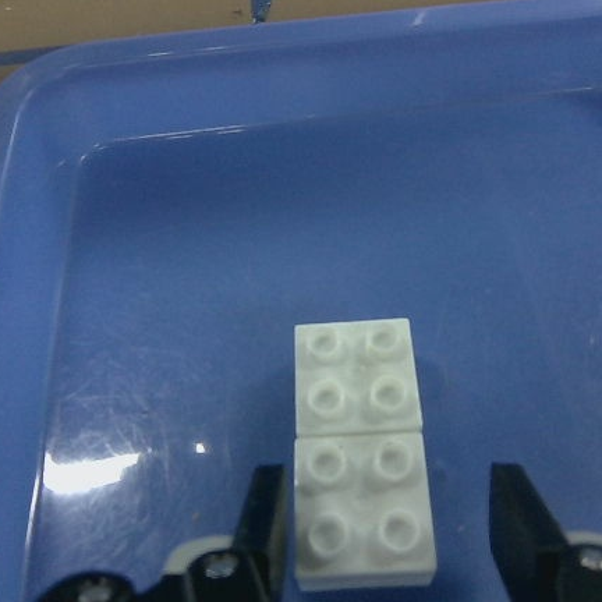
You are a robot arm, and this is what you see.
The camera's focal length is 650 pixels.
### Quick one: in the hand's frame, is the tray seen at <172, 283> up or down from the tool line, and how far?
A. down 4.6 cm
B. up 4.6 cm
B. up 4.6 cm

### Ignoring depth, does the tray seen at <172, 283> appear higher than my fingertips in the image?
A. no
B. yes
B. yes

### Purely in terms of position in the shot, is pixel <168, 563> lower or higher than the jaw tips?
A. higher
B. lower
B. lower

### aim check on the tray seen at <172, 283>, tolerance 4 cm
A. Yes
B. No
B. No

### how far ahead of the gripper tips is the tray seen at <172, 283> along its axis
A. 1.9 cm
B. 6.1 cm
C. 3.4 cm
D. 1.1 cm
B. 6.1 cm

